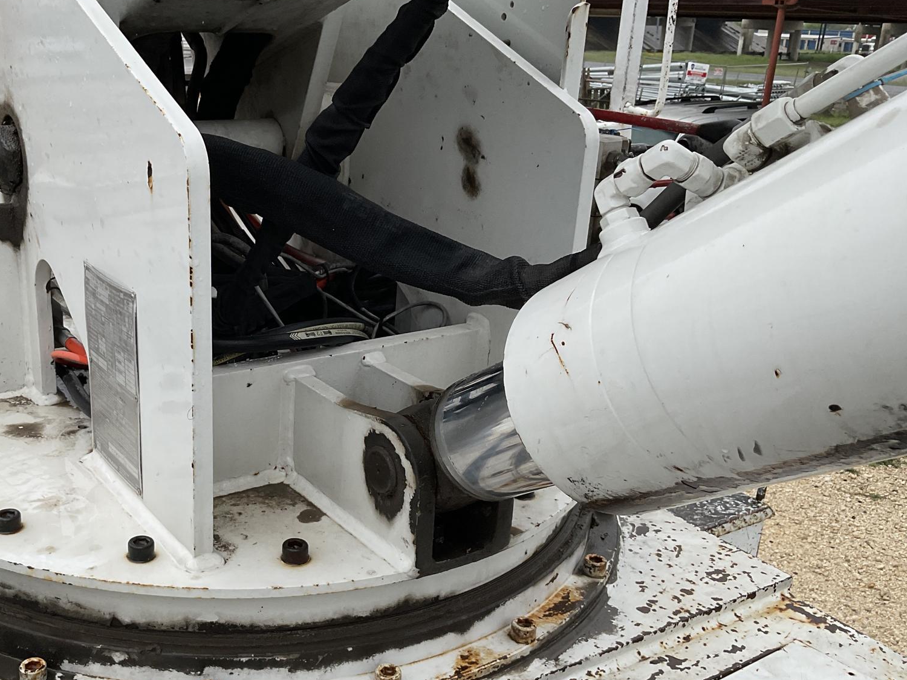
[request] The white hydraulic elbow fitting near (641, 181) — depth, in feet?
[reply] 4.6 feet.
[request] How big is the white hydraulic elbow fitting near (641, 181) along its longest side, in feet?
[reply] 0.4 feet.
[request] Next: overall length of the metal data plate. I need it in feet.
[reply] 0.8 feet.
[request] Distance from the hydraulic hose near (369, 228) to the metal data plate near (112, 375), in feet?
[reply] 1.1 feet.
